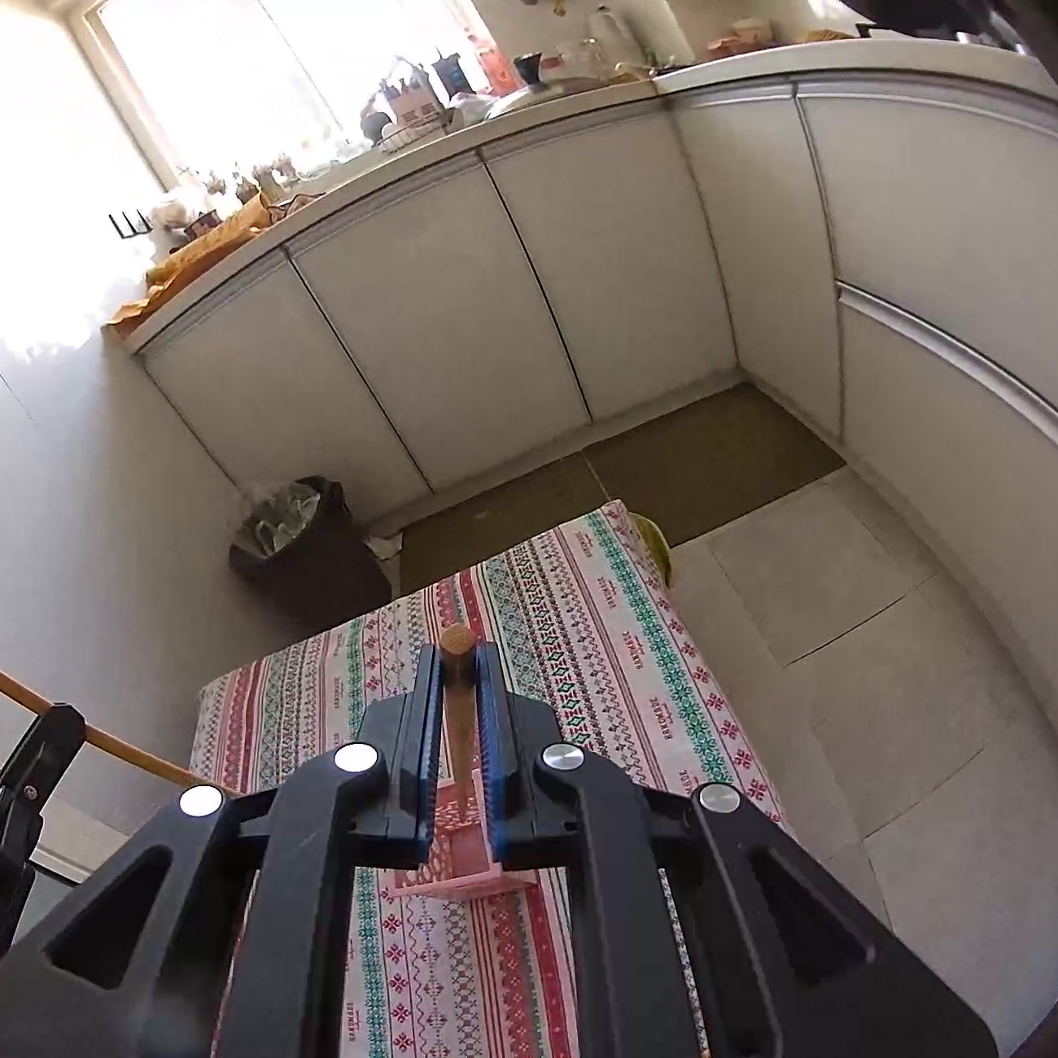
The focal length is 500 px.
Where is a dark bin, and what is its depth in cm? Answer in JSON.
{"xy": [326, 578], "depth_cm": 97.4}
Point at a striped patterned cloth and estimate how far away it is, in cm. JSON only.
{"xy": [267, 718], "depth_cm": 54.9}
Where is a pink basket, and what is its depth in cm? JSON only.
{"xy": [443, 868], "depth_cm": 32.5}
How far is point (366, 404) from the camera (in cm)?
101.1
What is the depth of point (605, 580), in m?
0.483
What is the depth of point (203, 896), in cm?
4.5
